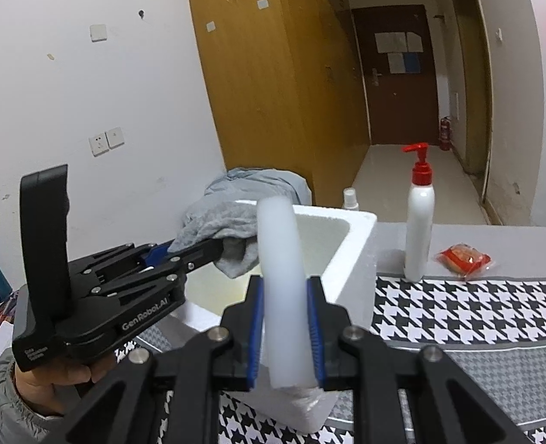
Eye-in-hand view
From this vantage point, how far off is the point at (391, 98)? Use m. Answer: around 3.110 metres
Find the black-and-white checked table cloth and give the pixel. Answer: (477, 314)
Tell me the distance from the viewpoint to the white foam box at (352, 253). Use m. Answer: around 0.196 metres
